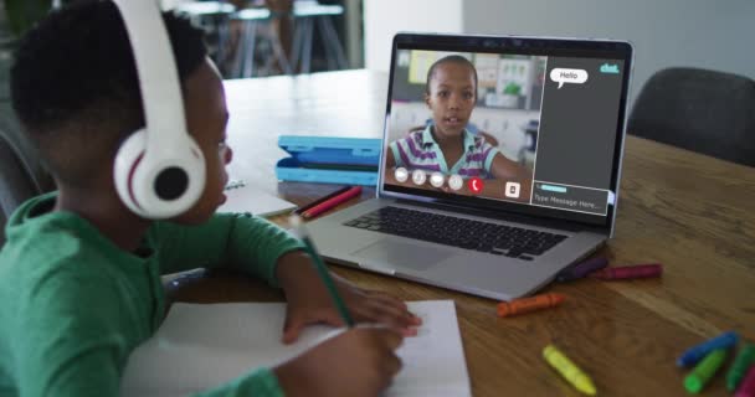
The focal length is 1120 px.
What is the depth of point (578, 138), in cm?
142.8
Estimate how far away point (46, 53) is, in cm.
110.6
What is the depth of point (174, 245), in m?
1.366
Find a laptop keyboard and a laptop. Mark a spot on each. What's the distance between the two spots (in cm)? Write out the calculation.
Laptop keyboard: pixel (458, 232), depth ≈ 143.4 cm
Laptop: pixel (489, 163), depth ≈ 149.7 cm
Gap across the image ≈ 10.2 cm
Depth gap = 149.7 - 143.4 = 6.3 cm
Total distance = √(gap across the image² + depth gap²) = √(10.2² + 6.3²) = 12.0 cm
